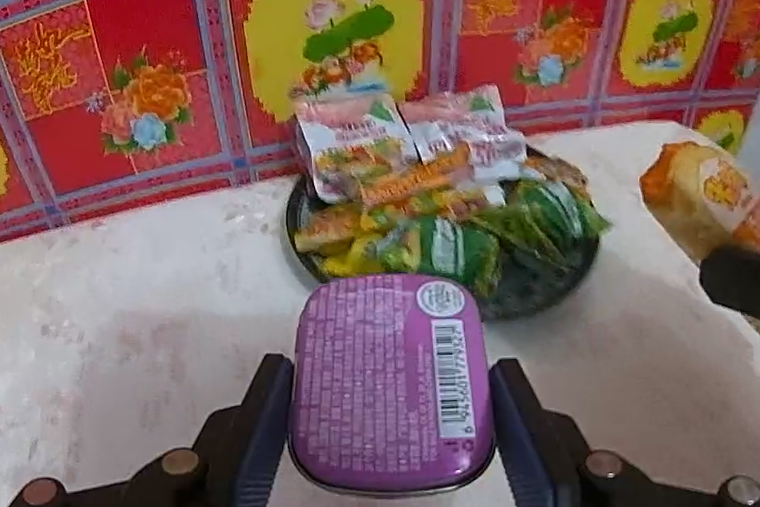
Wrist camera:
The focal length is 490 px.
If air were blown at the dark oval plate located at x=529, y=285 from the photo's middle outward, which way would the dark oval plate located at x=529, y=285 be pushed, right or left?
right

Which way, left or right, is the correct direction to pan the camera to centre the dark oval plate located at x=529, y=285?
right

